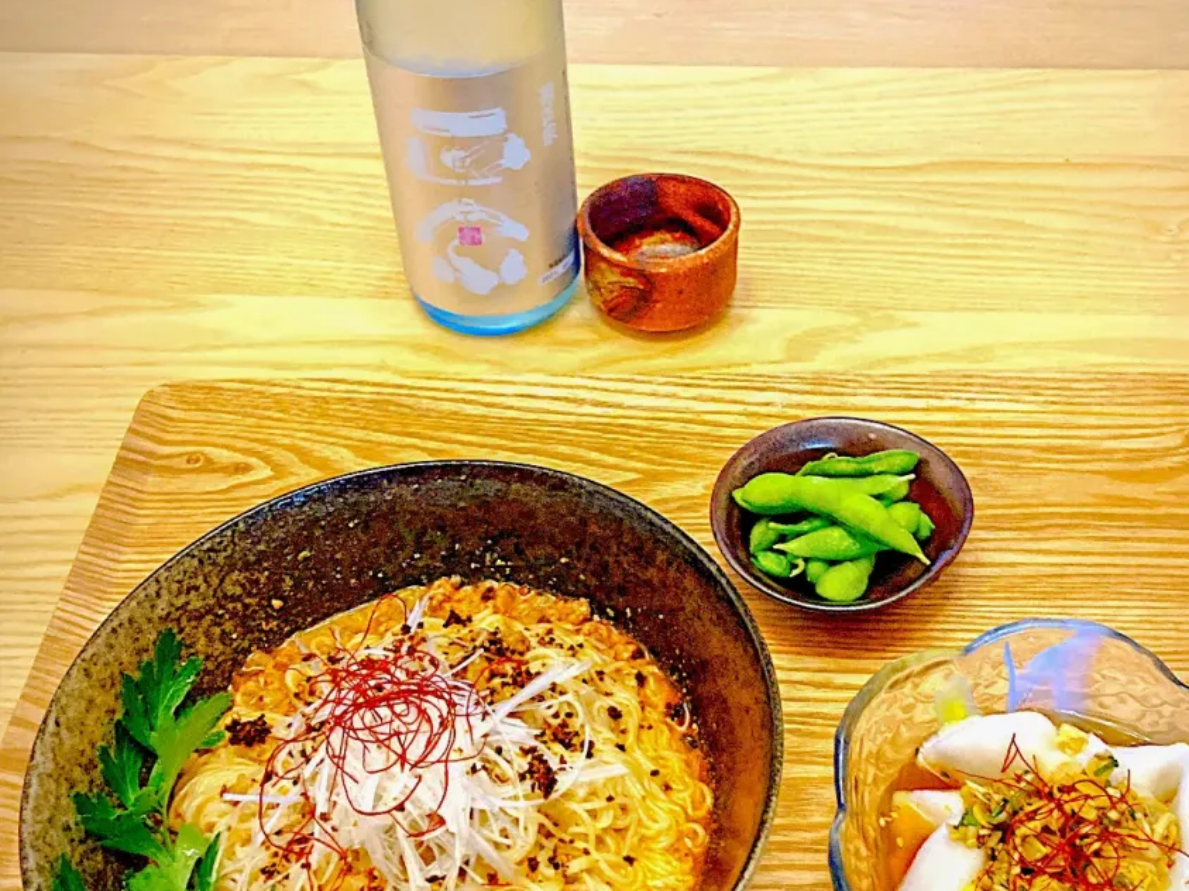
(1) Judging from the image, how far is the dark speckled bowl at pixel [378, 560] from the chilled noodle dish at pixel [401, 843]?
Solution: Straight line: 0.097 m.
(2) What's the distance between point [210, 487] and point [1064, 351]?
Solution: Straight line: 0.291 m.
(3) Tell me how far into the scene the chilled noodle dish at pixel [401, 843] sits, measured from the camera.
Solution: Roughly 0.552 m from the viewpoint.
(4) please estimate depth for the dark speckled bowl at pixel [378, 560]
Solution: Roughly 0.618 m.
